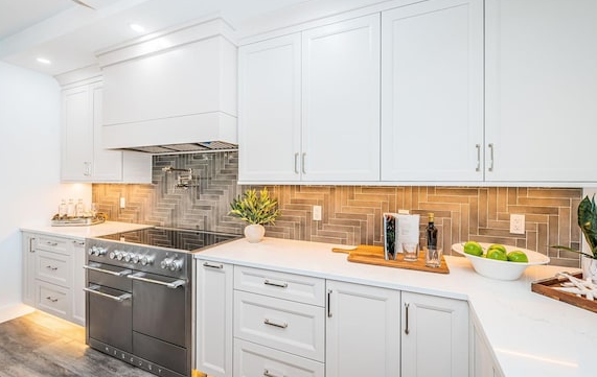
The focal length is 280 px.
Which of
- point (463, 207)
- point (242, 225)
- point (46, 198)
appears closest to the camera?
point (463, 207)

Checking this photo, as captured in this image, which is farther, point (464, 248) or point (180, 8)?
point (180, 8)

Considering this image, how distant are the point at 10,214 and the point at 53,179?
1.69ft

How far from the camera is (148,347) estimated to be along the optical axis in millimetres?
2015

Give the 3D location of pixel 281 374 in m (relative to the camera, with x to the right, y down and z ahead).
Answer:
(-0.10, 1.09, 1.60)

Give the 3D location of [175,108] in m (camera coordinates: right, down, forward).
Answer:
(-0.94, -0.61, 2.19)

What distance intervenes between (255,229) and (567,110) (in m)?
1.96

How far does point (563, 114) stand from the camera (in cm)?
130

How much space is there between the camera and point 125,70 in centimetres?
243

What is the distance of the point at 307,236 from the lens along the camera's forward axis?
2260mm

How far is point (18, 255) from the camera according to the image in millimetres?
2968

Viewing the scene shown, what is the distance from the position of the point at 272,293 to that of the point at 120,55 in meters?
2.32

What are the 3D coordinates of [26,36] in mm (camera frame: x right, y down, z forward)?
(-2382, -1337, 2572)

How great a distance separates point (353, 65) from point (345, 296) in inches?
54.4

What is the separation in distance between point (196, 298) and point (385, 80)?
1839 mm

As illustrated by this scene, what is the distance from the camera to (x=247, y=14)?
198 centimetres

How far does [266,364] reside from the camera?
5.42 feet

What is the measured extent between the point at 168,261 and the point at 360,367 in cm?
137

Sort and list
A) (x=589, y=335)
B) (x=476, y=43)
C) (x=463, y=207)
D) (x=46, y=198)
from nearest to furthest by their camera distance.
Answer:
1. (x=589, y=335)
2. (x=476, y=43)
3. (x=463, y=207)
4. (x=46, y=198)

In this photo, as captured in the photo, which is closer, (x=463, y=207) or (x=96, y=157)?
(x=463, y=207)

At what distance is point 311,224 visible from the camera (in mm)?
2252

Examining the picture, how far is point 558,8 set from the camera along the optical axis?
131cm

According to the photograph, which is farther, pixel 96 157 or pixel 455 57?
pixel 96 157
